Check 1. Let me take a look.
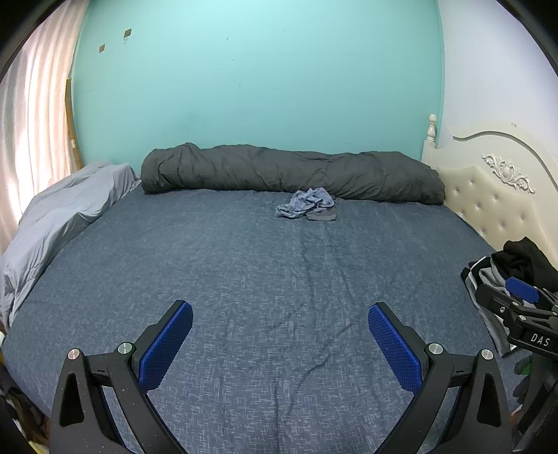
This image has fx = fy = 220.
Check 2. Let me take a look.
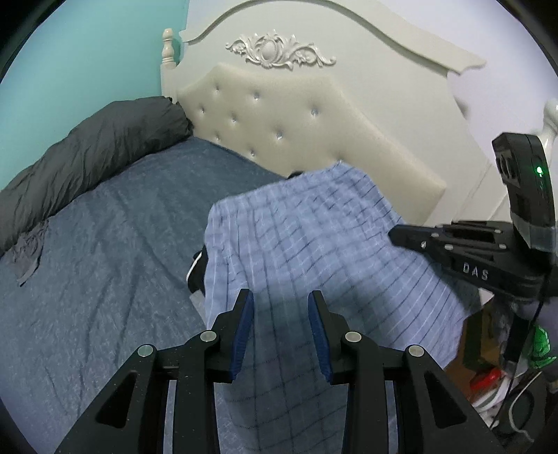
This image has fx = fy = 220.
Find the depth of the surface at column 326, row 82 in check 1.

0.992 metres.

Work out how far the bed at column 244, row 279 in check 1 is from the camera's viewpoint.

0.575 metres.

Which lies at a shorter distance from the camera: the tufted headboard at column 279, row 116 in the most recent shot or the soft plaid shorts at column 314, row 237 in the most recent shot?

The soft plaid shorts.

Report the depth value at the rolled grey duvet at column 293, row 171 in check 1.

1.033 metres.

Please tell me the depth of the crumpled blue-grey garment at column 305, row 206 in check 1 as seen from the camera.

0.903 metres.

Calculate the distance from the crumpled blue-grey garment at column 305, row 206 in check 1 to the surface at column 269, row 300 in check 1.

0.498 metres.

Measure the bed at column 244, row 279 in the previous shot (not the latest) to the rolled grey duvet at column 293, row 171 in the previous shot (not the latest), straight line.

0.658 metres.

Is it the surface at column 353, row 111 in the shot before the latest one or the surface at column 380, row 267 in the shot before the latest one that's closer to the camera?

The surface at column 380, row 267 in the shot before the latest one.

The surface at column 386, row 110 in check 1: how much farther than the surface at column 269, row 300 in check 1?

0.524 metres.

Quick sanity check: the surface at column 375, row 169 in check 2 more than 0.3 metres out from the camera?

Yes.

